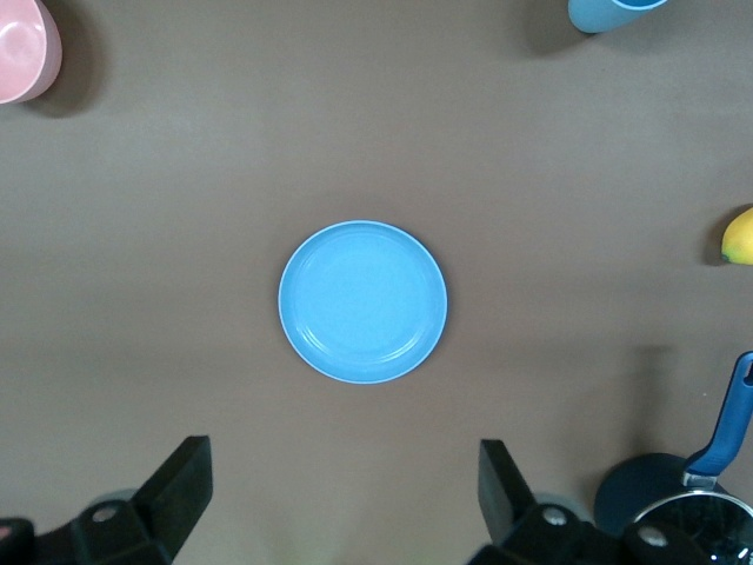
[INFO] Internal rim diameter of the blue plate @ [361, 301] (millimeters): 187
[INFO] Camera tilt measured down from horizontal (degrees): 77
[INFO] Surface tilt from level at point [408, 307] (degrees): 2
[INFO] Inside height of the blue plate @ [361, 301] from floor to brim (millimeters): 12
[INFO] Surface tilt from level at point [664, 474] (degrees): 86
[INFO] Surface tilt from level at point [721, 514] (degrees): 8
